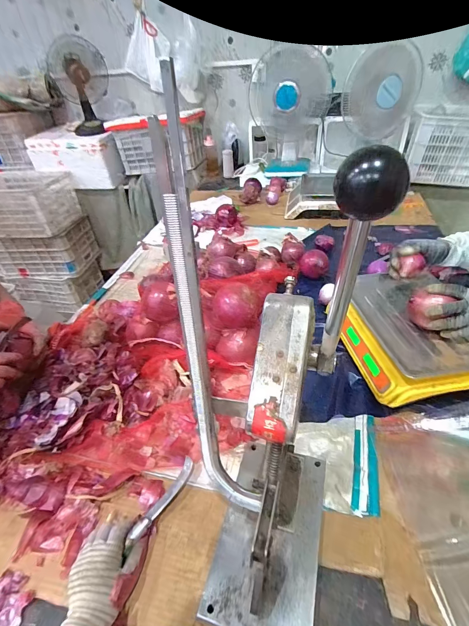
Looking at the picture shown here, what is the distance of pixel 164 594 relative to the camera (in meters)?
0.423

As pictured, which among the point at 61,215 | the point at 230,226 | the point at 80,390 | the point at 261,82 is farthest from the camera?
the point at 61,215

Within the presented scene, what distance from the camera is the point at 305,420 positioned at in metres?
0.625

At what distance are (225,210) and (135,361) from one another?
760 millimetres

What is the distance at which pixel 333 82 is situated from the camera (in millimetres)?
1208

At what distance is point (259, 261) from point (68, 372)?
24.04 inches

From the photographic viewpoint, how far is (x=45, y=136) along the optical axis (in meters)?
1.472

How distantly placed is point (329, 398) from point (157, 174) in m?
1.540

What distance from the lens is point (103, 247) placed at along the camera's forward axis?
90.04 inches

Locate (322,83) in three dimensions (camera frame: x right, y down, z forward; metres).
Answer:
(0.361, -0.939, 1.261)

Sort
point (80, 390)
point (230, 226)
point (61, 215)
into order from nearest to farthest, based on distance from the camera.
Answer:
point (80, 390) → point (230, 226) → point (61, 215)

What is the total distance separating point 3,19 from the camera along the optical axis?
1204 millimetres

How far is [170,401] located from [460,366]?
0.571 meters

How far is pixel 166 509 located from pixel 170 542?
1.87 inches

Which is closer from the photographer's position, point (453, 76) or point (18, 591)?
point (18, 591)

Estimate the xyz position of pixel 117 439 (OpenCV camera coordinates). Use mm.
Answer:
(-221, 239, 581)

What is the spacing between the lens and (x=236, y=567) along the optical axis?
0.434m

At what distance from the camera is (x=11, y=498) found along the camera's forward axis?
51.2cm

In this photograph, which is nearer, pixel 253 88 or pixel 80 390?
pixel 80 390

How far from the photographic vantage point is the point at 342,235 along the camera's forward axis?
1.118m

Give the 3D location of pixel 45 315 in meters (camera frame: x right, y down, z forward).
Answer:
(-0.501, 0.007, 0.815)

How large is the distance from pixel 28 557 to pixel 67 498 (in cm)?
8.1

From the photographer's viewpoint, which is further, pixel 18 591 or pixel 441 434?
pixel 441 434
